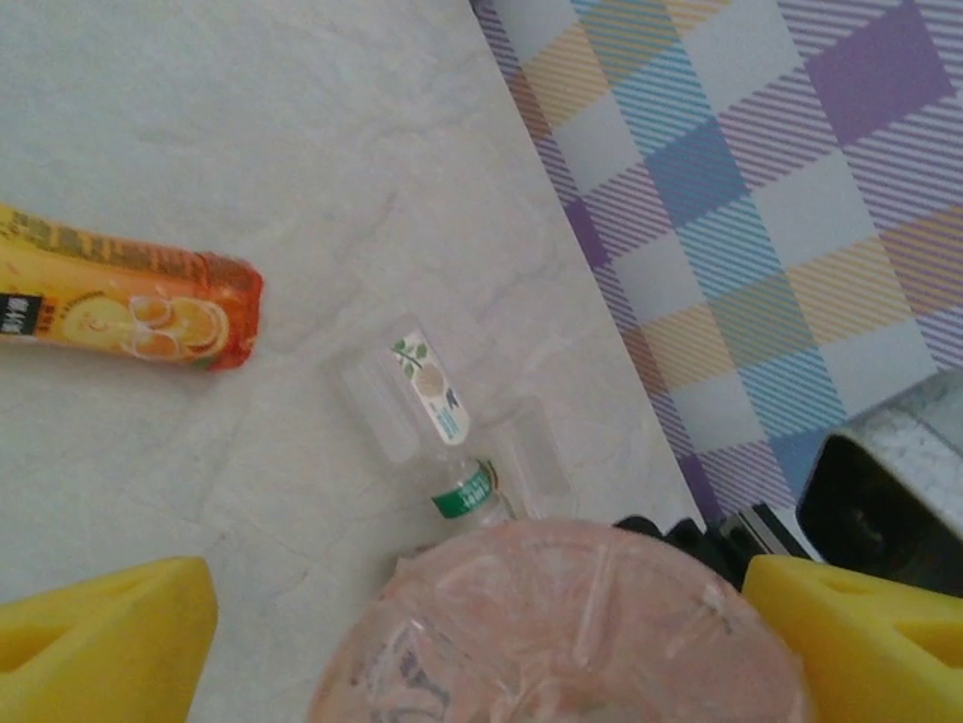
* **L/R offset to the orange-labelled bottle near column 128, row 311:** left 16.1 cm
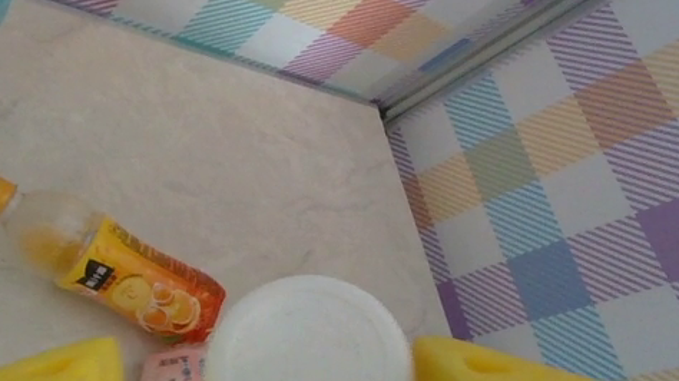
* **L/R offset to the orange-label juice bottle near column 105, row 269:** left 11.3 cm
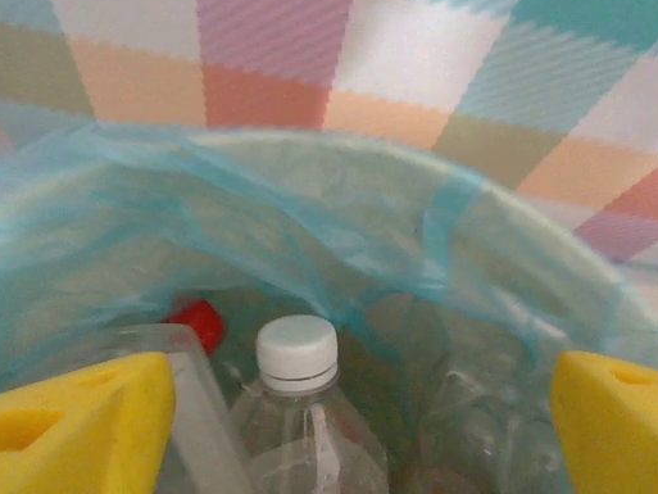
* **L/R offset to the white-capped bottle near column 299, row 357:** left 2.3 cm
